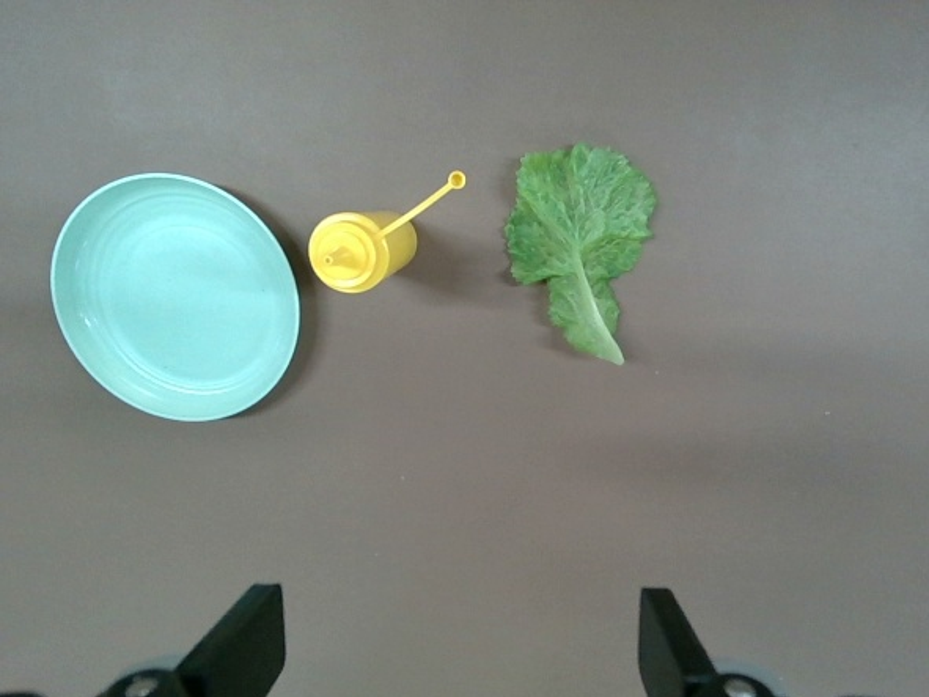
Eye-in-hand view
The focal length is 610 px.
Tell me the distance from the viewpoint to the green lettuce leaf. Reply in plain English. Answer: In this image, the depth of the green lettuce leaf is roughly 46.9 centimetres.
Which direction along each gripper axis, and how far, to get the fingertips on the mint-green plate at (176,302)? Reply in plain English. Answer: In the end effector's own frame, reaching the mint-green plate at (176,302) takes a move of 25.9 centimetres left, 8.4 centimetres up and 35.0 centimetres forward.
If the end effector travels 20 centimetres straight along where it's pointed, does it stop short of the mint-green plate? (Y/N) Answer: Y
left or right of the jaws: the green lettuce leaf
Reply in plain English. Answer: Relative to my fingers, the green lettuce leaf is on my right.
